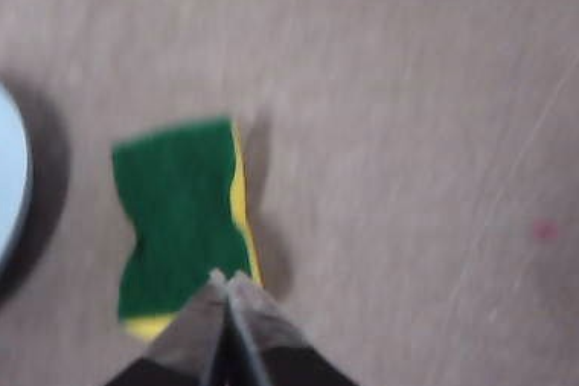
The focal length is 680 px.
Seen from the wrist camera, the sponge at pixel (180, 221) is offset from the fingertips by 2.2 cm to the left.
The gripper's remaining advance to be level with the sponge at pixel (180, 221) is 17.9 cm.
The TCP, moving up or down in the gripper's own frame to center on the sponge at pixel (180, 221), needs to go 7.2 cm down.
